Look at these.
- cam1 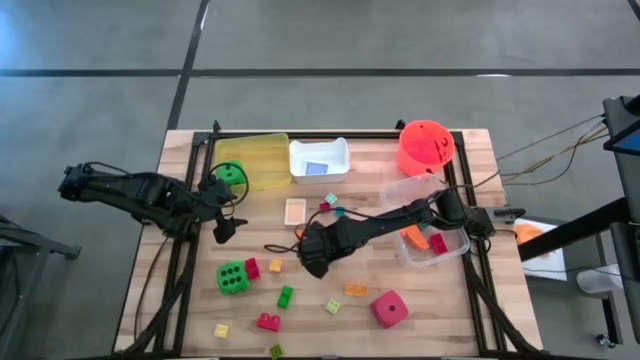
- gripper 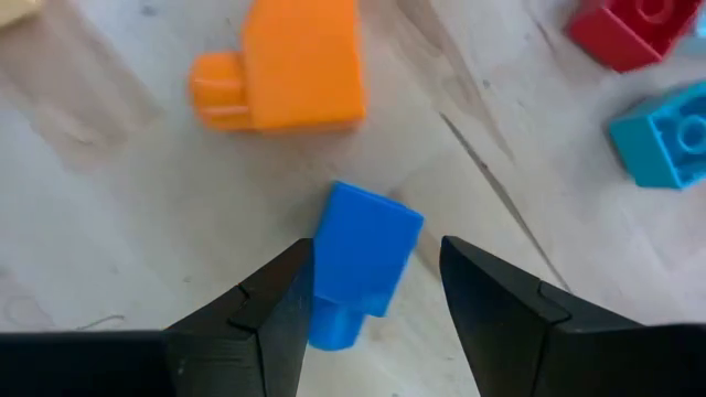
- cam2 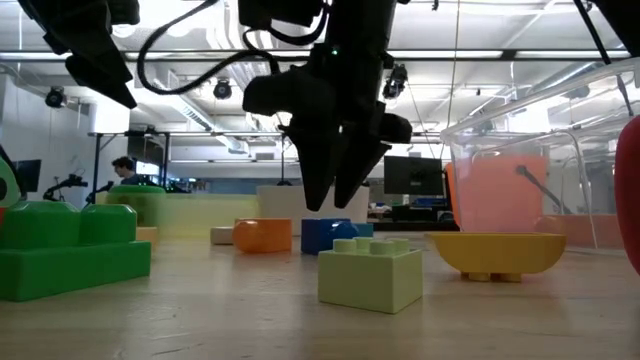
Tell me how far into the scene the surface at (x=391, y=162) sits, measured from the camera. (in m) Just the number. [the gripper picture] 0.150
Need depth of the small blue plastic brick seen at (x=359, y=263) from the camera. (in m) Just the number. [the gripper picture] 0.119
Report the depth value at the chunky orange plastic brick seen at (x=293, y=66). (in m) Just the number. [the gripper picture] 0.114
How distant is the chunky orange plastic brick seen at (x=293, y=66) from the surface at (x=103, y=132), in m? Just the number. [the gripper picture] 0.085
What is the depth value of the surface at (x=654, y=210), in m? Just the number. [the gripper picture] 0.160
